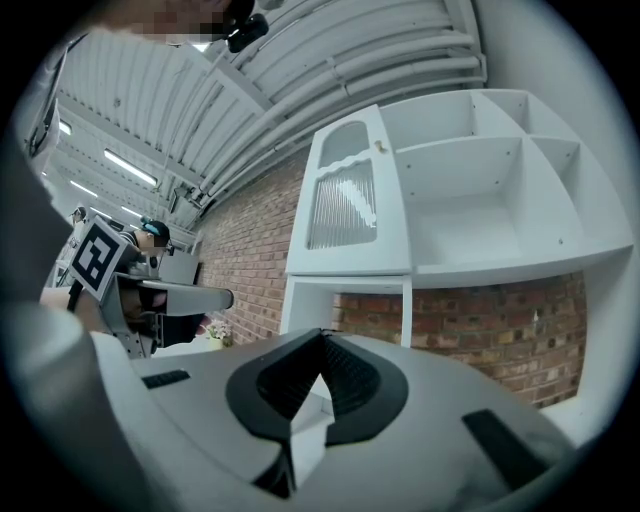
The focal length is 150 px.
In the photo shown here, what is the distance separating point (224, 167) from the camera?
1.976 meters

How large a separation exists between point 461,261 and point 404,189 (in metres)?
0.302

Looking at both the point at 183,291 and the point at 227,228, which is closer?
the point at 183,291

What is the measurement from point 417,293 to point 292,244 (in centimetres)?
46.5

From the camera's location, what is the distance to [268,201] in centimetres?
126.3

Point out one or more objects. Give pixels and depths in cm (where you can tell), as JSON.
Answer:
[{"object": "shelves", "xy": [480, 199]}, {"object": "door", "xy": [345, 206], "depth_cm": 36.6}]

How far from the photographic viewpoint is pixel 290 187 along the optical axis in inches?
44.87

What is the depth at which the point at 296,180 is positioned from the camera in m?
1.129

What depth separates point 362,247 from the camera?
11.70 inches

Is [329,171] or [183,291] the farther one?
[329,171]

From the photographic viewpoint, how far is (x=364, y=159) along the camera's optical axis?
36.9 cm

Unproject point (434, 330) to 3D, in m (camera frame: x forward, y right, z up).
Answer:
(0.410, 0.386, -0.263)

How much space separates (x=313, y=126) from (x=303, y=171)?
0.425m

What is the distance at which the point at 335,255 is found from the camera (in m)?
0.327

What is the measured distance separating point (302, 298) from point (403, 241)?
0.292 meters

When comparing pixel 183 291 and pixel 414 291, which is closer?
pixel 183 291

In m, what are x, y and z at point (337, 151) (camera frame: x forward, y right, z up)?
(0.463, 0.056, 0.352)

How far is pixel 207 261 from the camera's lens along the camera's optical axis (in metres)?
1.728
